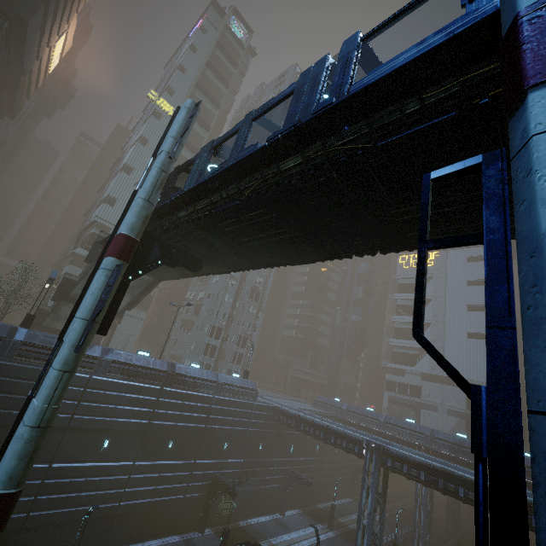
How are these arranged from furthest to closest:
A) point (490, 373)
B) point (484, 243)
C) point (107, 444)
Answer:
point (107, 444) > point (484, 243) > point (490, 373)

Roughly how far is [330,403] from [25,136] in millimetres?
103012

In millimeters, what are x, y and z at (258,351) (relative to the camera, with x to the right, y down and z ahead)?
(-3756, 19640, 68688)

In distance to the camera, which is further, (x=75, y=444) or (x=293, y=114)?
(x=75, y=444)

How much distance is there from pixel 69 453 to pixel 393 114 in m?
28.0

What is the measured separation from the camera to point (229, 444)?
2972 cm

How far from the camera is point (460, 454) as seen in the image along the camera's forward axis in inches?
1266

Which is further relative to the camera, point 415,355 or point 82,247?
point 415,355

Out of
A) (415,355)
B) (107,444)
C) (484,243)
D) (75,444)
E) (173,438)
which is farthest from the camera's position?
(415,355)

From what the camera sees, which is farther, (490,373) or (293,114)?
(293,114)

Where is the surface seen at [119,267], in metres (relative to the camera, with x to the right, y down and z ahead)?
(-5.96, -0.22, 10.62)

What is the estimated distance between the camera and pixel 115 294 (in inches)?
462

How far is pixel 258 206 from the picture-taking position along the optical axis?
868 centimetres

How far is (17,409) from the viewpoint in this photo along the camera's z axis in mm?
18266

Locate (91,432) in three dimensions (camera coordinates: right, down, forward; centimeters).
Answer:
(-1400, 1228, 2108)

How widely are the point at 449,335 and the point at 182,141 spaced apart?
66992 millimetres

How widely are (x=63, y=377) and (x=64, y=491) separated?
57.0 feet

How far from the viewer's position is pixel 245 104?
76.8m

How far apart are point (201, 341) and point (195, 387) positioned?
17062 mm

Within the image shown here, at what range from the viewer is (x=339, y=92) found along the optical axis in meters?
6.57

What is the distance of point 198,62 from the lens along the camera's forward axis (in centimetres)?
5359

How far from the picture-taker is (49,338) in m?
20.2

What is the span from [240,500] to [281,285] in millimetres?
49180
